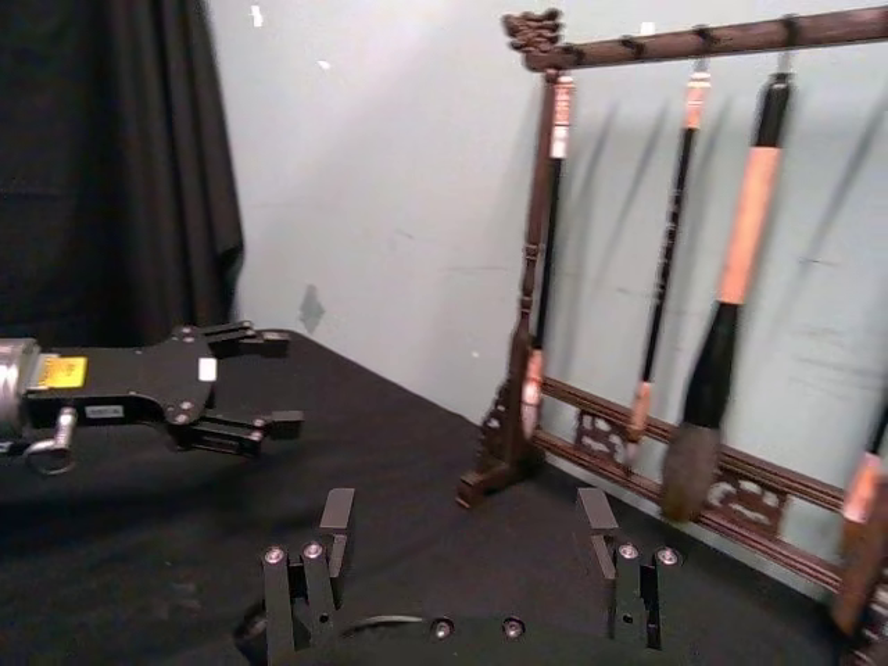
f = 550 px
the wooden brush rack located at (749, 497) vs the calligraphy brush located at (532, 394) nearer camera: wooden brush rack
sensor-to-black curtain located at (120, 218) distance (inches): 34.2
